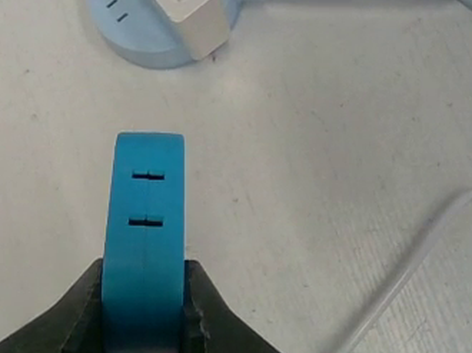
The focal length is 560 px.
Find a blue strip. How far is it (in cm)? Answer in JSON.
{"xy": [145, 235], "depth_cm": 11.9}
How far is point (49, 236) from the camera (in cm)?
38.3
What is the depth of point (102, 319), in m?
0.113
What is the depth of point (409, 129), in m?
0.333
